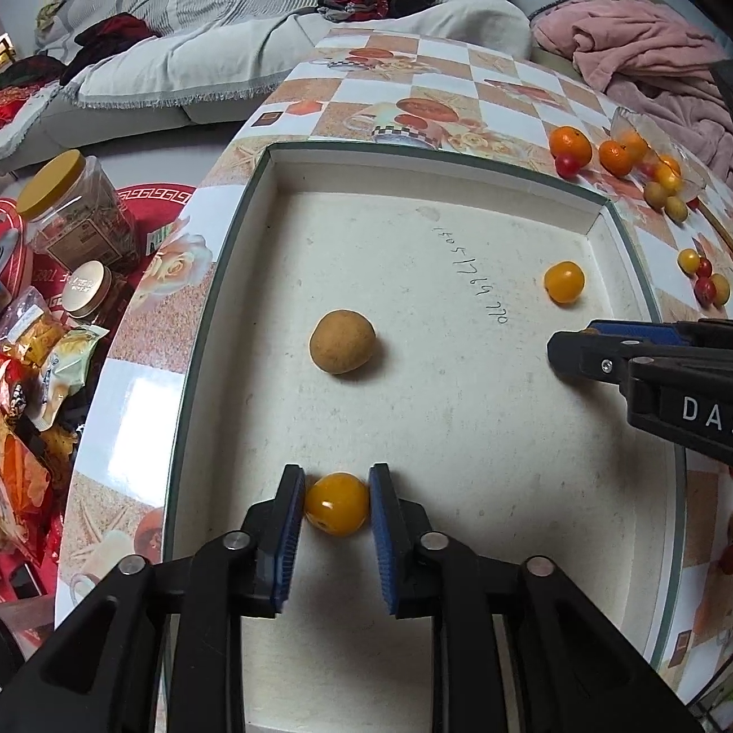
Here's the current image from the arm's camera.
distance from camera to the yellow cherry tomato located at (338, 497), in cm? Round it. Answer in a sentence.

The depth of the yellow cherry tomato located at (338, 497) is 11 cm.

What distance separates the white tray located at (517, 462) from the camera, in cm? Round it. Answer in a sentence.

The z-distance from the camera to the white tray located at (517, 462) is 13 cm.

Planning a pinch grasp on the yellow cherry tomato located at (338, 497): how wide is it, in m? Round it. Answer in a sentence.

Edge to edge, the yellow cherry tomato located at (338, 497) spans 0.02 m.

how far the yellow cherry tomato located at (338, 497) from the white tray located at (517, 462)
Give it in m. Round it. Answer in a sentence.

The straight-line distance between the yellow cherry tomato located at (338, 497) and the white tray located at (517, 462) is 0.08 m.

